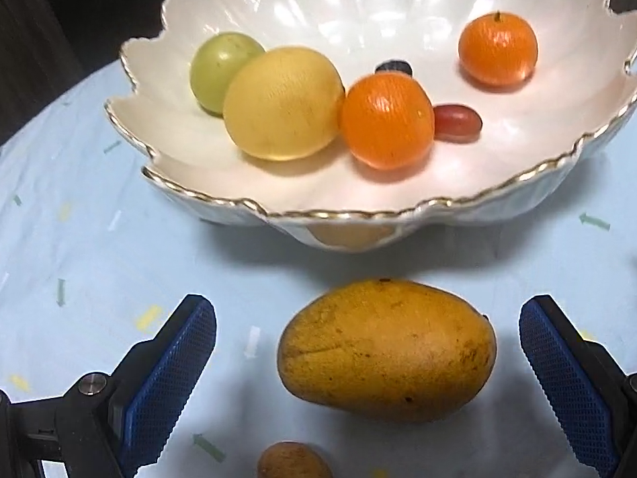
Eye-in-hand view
A grasp on the orange @ [385, 122] requires a jaw opening of about 4.2 centimetres.
From where the picture was taken, the mango @ [389, 349] is about 11.9 centimetres away.
The straight-line distance between the mango @ [389, 349] and the white scalloped bowl @ [366, 0] is 26.0 centimetres.
